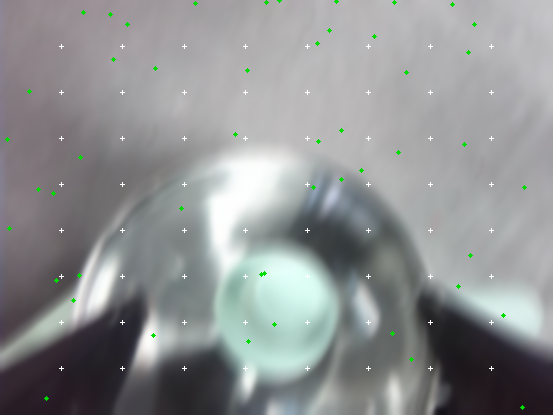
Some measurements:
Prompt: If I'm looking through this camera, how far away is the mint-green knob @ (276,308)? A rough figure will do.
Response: 5 inches

